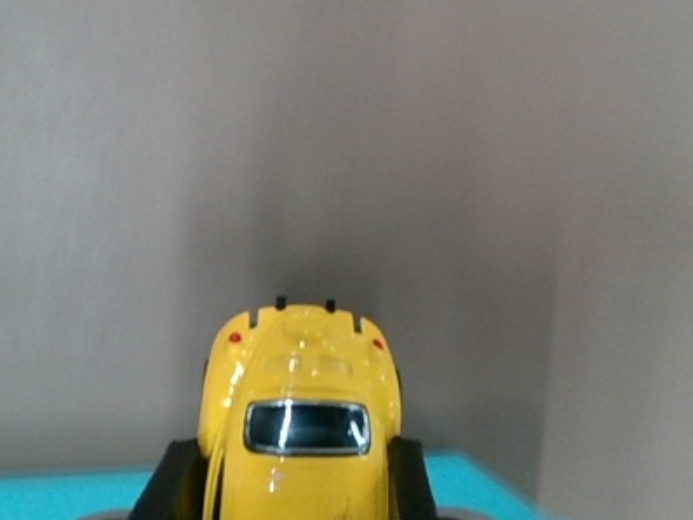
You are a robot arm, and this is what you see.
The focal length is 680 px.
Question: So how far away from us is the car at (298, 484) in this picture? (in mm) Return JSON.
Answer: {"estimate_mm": 143}

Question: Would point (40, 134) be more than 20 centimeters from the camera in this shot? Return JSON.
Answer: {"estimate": true}

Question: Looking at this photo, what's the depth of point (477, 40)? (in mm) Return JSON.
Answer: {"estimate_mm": 343}

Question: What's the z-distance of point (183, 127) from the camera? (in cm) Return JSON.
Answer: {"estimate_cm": 31.3}

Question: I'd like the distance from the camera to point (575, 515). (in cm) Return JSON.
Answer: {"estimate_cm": 39.4}

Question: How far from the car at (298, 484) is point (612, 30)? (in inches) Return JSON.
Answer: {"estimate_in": 12.5}

